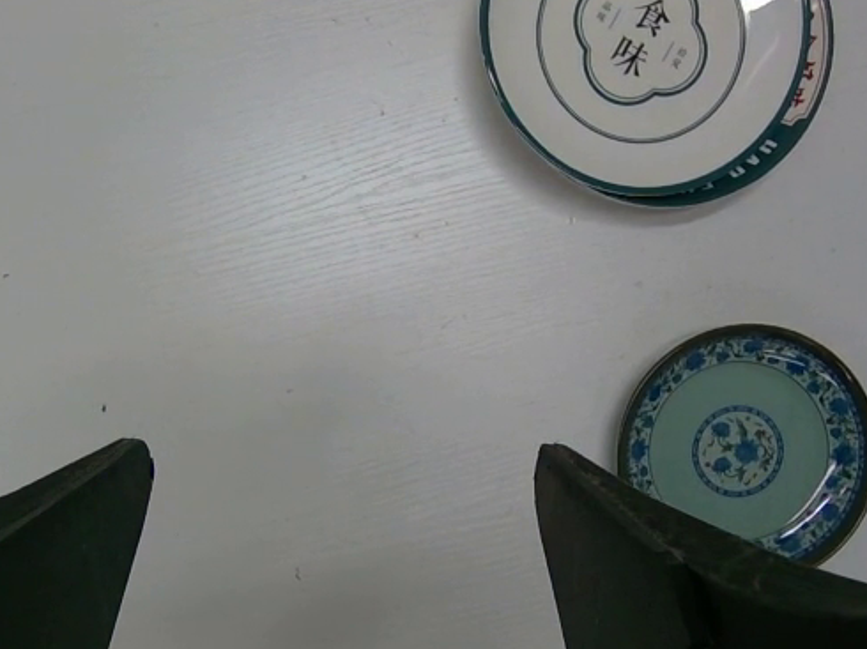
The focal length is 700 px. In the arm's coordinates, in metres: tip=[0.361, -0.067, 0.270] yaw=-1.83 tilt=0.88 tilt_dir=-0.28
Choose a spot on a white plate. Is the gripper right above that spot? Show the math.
White plate: at (646, 68)
Going straight down, the gripper lands at: (348, 408)
Error right in the picture ~ 0.166 m
Error up in the picture ~ 0.190 m
Picture right, in the arm's axes = (cos(yaw), sin(yaw)) = (cos(-1.83), sin(-1.83)) = (-0.256, -0.967)
Picture up, in the arm's axes = (-sin(yaw), cos(yaw)) = (0.967, -0.256)
Move = error right * picture right + error up * picture up = 0.166 * (-0.256, -0.967) + 0.190 * (0.967, -0.256) = (0.141, -0.209) m
Goal = tip + move = (0.361, -0.067) + (0.141, -0.209) = (0.502, -0.276) m
Distance to move = sqrt(0.141**2 + (-0.209)**2) = 0.252 m
Lined up (within 0.02 m)? 0.252 >= 0.02, so no
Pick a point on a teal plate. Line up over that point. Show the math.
Teal plate: at (749, 430)
Going straight down, the gripper lands at: (348, 408)
Error right in the picture ~ 0.235 m
Error up in the picture ~ -0.013 m
Picture right, in the arm's axes = (cos(yaw), sin(yaw)) = (cos(-1.83), sin(-1.83)) = (-0.256, -0.967)
Picture up, in the arm's axes = (-sin(yaw), cos(yaw)) = (0.967, -0.256)
Move = error right * picture right + error up * picture up = 0.235 * (-0.256, -0.967) + (-0.013) * (0.967, -0.256) = (-0.073, -0.224) m
Goal = tip + move = (0.361, -0.067) + (-0.073, -0.224) = (0.288, -0.291) m
Distance to move = sqrt((-0.073)**2 + (-0.224)**2) = 0.236 m
Lined up before moving (within 0.02 m)? 0.236 >= 0.02, so no
